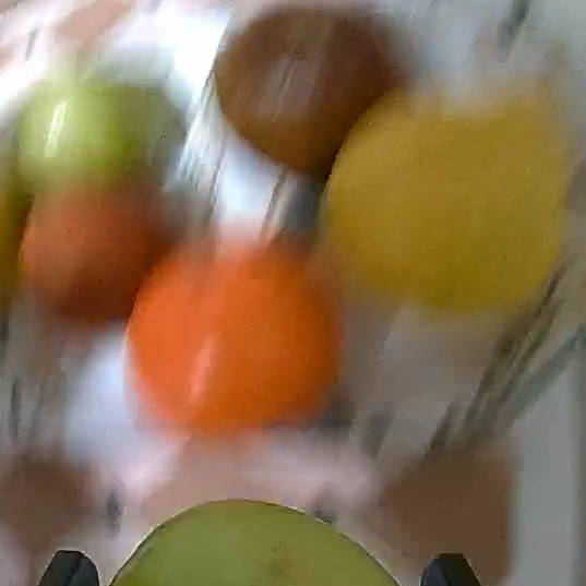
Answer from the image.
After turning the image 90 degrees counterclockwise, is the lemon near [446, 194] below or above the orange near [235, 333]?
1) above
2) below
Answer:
1
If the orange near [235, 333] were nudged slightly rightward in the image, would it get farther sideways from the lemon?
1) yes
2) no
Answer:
2
